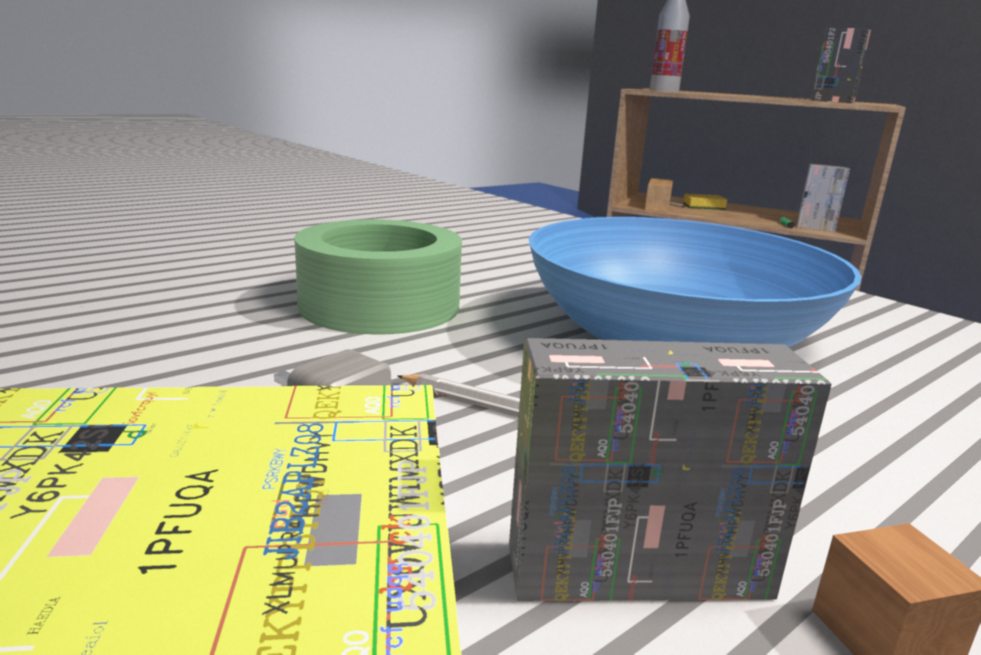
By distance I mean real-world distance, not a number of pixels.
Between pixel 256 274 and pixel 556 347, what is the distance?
14.79 inches

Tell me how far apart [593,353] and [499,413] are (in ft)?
0.448

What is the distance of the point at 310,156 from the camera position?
1162mm

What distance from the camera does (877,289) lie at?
2.822m

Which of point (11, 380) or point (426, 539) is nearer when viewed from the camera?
point (426, 539)

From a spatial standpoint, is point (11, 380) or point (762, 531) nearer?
point (762, 531)

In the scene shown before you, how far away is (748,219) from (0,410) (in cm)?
185.2

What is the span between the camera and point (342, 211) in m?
0.755

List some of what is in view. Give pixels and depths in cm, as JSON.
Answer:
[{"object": "bowl", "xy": [689, 271], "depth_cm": 49.8}, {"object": "box", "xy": [660, 469], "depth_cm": 20.1}]

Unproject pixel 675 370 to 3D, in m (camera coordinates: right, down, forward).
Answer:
(0.053, 0.012, 0.196)

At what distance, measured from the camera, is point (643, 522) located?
20.7 centimetres

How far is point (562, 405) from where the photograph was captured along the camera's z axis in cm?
19.1

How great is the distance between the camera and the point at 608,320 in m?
0.365

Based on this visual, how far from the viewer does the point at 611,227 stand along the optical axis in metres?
0.501

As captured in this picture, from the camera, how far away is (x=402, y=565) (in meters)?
0.179

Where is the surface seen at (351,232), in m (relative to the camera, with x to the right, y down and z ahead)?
(-0.098, -0.067, 0.482)

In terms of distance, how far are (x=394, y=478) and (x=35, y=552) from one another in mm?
96

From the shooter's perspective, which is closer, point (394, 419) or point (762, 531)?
point (762, 531)
